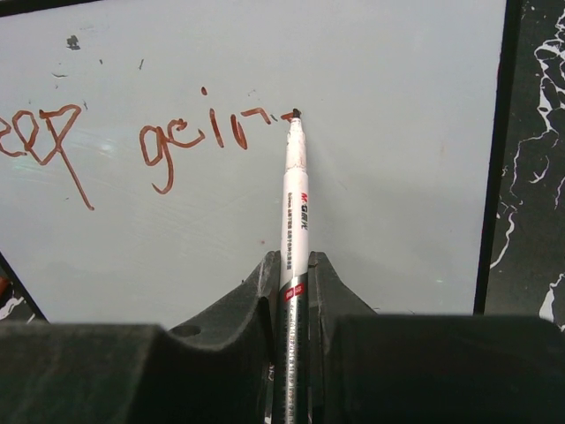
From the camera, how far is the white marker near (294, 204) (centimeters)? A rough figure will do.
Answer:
approx. 14 cm
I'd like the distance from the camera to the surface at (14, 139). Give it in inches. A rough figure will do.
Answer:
approx. 8 in
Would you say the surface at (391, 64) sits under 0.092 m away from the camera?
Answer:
no
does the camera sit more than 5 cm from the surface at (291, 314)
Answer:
yes
